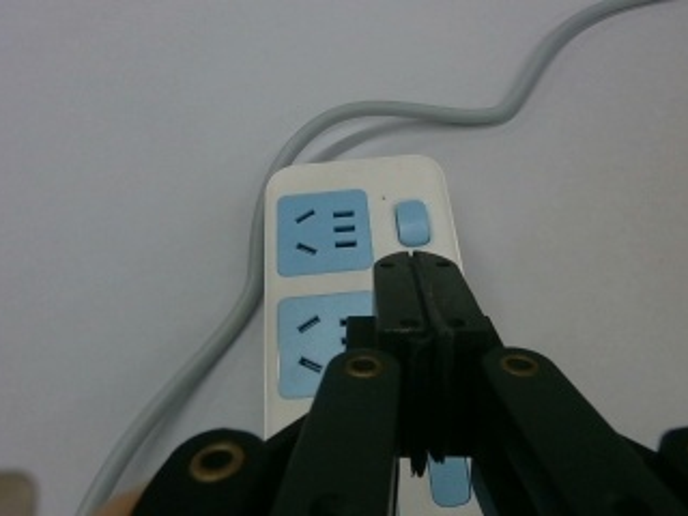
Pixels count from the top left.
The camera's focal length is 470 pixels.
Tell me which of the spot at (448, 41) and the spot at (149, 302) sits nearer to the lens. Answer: The spot at (149, 302)
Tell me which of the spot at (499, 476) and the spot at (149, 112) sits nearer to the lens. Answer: The spot at (499, 476)
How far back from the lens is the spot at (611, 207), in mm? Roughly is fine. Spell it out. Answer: Two hundred three millimetres
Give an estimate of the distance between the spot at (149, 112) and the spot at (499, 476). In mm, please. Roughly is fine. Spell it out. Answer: Two hundred forty-four millimetres
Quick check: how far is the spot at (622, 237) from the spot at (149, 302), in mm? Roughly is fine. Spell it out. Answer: Two hundred five millimetres
